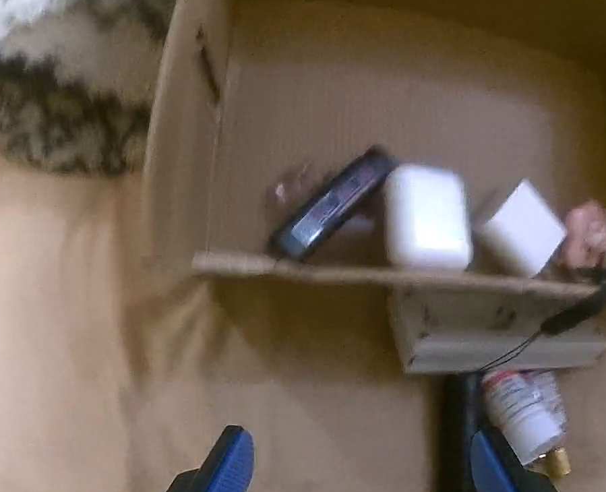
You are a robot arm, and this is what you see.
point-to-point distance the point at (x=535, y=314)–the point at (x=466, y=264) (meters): 0.046
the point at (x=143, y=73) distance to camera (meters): 0.197
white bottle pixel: (x=526, y=410)
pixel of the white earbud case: (x=426, y=218)
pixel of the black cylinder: (x=456, y=464)
